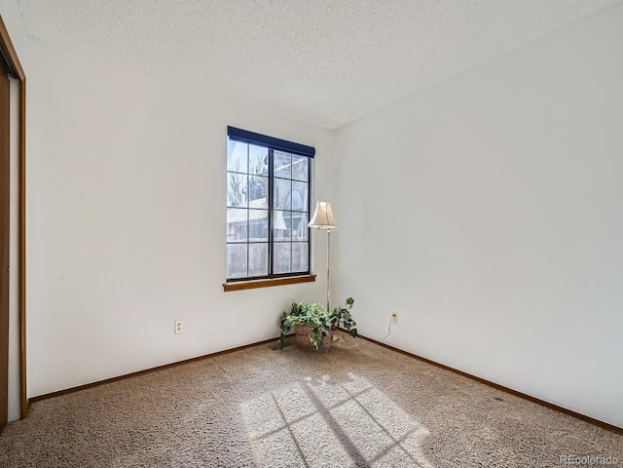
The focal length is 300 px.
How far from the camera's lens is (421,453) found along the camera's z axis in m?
1.58

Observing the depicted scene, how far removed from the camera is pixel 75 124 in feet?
7.15

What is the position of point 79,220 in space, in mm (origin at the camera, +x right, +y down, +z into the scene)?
(-1721, -97, 2195)

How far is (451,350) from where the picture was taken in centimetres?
257

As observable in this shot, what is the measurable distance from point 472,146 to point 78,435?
332 centimetres

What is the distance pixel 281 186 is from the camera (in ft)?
11.1

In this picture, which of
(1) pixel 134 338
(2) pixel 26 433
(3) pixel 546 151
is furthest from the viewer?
(1) pixel 134 338

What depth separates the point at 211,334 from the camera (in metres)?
2.82

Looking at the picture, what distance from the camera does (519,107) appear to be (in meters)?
2.15

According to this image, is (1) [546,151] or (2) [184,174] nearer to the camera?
(1) [546,151]

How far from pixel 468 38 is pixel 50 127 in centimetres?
301

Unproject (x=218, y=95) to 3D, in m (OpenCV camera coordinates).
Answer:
(-0.90, -1.34, 2.86)

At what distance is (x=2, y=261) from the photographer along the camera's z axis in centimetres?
170

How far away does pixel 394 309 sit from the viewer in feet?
9.92

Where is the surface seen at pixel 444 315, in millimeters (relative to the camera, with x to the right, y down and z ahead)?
(1172, 717, 2613)

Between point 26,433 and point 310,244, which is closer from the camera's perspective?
point 26,433

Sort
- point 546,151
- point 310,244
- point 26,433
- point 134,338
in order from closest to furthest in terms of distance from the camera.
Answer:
1. point 26,433
2. point 546,151
3. point 134,338
4. point 310,244

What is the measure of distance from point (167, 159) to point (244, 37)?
1182 mm

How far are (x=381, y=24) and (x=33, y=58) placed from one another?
2373 millimetres

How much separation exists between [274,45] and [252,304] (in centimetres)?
233

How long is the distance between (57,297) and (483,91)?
356 centimetres

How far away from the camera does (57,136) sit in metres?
2.12
